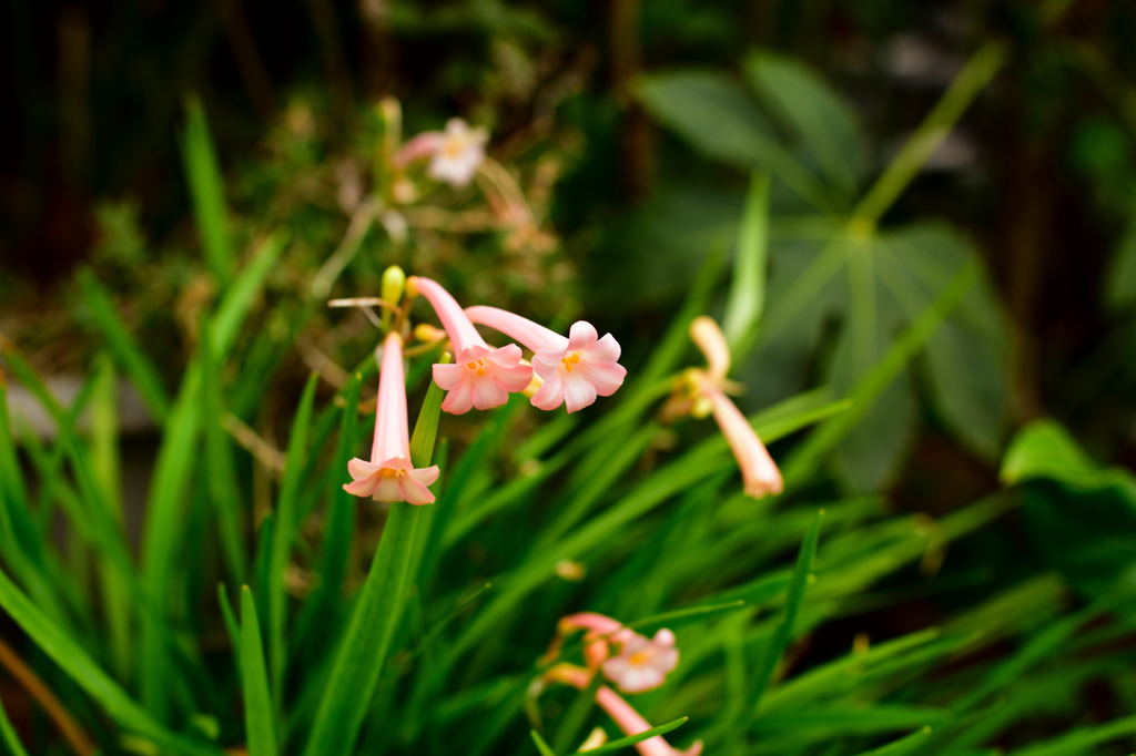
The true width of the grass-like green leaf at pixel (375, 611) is 0.5 inches.
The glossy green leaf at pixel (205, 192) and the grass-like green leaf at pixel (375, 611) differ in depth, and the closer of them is the grass-like green leaf.
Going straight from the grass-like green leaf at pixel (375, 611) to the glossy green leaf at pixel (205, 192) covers 8.4 inches.
